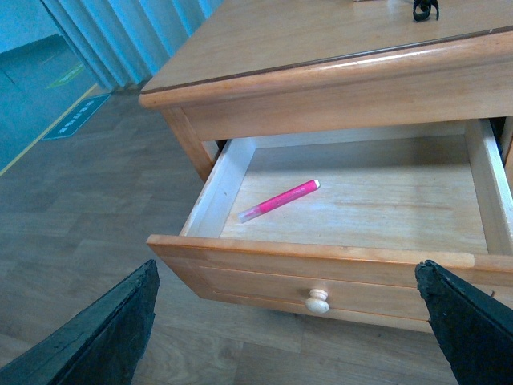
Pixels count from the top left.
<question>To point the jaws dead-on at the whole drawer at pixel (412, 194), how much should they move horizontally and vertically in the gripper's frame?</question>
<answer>7.8 in to the right and 5.6 in down.</answer>
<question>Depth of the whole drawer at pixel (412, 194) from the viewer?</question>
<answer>16.7 in.</answer>
